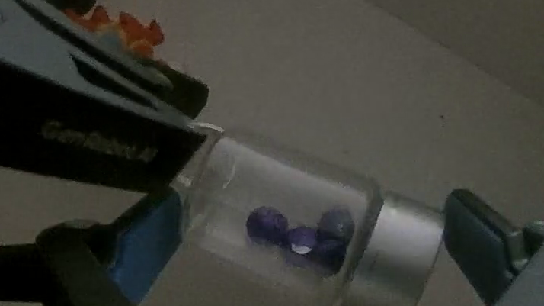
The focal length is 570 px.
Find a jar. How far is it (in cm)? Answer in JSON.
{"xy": [312, 229], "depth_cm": 13.2}
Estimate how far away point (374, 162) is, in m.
0.234
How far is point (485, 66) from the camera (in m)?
0.259
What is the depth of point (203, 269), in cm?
20.3
